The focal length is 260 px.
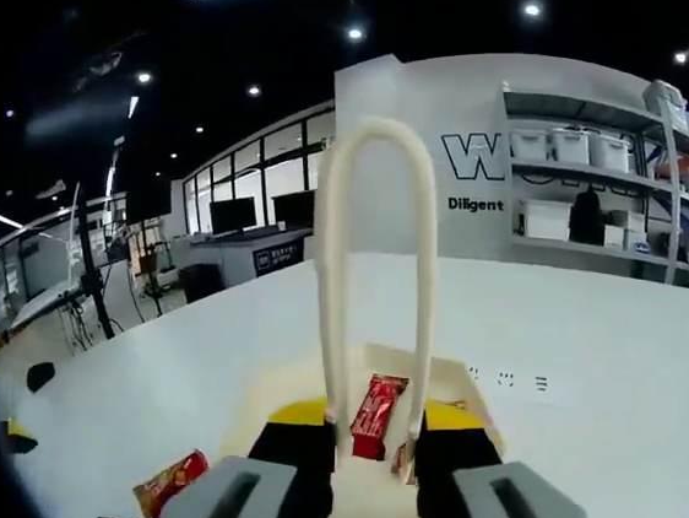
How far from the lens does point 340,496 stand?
0.116m

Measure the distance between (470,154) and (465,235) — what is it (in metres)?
0.767

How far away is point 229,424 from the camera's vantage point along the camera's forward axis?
195 mm

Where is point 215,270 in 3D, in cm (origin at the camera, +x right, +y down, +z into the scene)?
(-121.6, 8.4, 220.8)

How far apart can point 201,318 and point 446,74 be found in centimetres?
274.6

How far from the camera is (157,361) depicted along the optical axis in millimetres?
303

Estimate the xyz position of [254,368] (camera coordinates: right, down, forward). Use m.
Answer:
(-0.117, 0.135, 0.292)

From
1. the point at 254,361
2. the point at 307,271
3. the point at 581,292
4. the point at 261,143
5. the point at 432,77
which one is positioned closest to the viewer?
the point at 254,361

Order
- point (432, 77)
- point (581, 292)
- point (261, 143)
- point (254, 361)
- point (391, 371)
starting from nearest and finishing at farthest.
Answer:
1. point (391, 371)
2. point (254, 361)
3. point (581, 292)
4. point (432, 77)
5. point (261, 143)

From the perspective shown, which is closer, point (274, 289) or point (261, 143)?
point (274, 289)

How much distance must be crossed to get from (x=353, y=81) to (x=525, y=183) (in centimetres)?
195.9

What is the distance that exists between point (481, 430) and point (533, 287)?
21.46 inches

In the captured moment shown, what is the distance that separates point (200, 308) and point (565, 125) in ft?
8.898

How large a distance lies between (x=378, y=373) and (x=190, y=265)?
2.663 m

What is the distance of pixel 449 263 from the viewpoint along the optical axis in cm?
72.3

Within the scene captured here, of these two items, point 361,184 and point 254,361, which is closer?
point 254,361

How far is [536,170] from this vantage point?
4.954ft

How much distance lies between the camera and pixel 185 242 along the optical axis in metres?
3.928

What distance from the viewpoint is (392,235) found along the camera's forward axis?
8.201ft

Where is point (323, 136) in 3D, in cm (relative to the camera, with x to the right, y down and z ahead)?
(-32.4, -168.9, 328.5)

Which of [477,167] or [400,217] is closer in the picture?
[477,167]

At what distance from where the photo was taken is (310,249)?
7.741ft

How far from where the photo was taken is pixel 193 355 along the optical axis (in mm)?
323
